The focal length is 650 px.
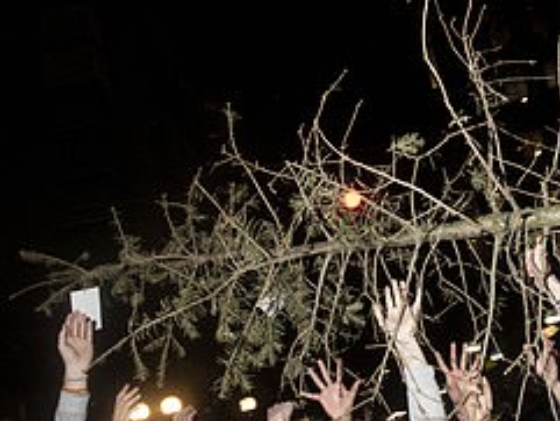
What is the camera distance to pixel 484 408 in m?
4.15

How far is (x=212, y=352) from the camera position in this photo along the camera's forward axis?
28412mm

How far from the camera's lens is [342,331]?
402 cm

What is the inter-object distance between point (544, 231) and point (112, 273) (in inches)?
104

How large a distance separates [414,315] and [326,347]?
59 centimetres

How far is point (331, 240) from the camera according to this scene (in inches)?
150

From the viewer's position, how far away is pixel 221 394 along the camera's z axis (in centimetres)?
372

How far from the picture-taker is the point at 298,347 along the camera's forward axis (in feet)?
14.2

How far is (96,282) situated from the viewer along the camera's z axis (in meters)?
5.11

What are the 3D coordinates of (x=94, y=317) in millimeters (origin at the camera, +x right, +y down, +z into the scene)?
(-1198, 722, 4983)

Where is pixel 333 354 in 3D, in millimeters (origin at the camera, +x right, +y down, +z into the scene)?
(391, 953, 4414)

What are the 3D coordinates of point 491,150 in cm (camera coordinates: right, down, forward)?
(115, -32, 334)

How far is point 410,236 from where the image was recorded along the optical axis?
3.51 metres

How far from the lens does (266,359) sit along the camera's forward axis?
156 inches
